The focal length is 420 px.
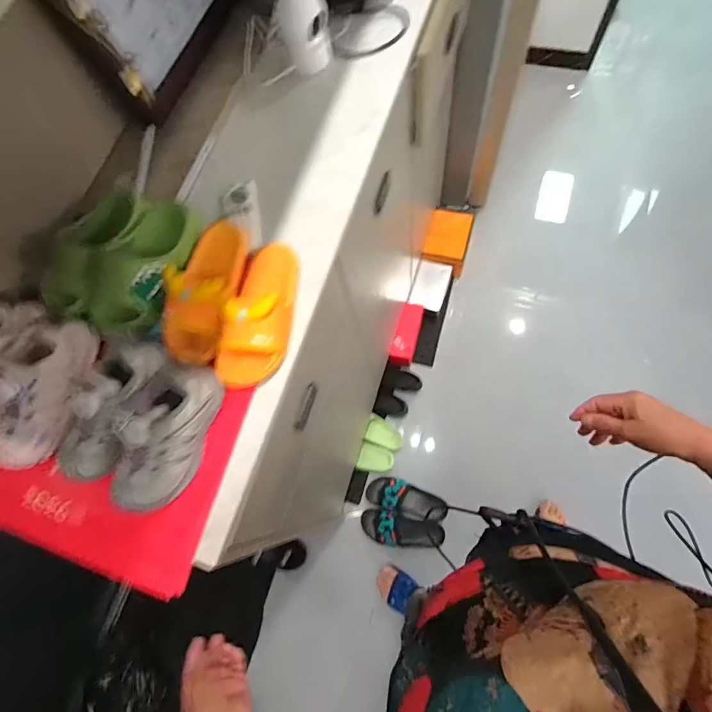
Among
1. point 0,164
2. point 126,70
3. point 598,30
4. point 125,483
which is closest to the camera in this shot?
point 125,483

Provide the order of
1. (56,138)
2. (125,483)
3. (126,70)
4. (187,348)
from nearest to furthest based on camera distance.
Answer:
(125,483) < (187,348) < (126,70) < (56,138)

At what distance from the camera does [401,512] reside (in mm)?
1340

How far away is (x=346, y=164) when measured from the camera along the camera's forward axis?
62.3 centimetres

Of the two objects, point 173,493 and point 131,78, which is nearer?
point 173,493

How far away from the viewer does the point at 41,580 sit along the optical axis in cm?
112.4

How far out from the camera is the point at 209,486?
0.523 metres

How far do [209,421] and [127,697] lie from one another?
4.272 ft

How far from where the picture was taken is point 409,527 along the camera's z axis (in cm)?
132.6

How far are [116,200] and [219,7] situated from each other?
1.465 ft

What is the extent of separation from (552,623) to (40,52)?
1.024 metres

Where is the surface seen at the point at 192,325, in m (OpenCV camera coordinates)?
(-0.204, -0.038, 0.521)

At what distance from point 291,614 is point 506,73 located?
1724mm

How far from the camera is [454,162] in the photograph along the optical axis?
4.821 feet

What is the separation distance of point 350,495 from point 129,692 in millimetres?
867

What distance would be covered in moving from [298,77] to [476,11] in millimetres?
654

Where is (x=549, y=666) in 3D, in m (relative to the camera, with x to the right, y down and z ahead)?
(0.122, 0.196, 0.264)

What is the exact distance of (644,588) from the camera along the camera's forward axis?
283mm

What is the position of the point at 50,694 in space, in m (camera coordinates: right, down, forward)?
(-0.806, 0.894, 1.104)

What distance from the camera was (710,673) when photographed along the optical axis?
0.698 ft

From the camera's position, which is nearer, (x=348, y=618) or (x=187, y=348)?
(x=187, y=348)

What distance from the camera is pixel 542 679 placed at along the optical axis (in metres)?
0.261
